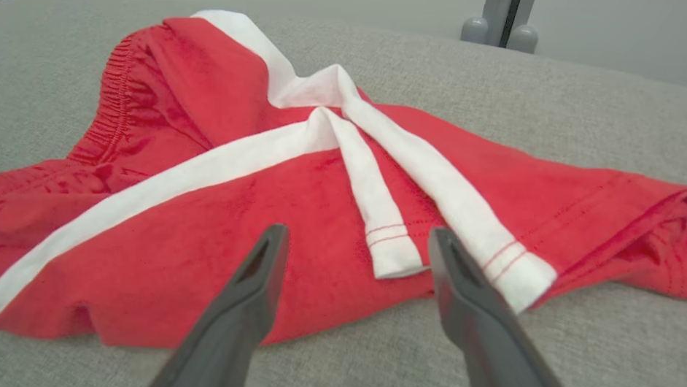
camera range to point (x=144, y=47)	20 centimetres
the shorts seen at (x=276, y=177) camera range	16 centimetres
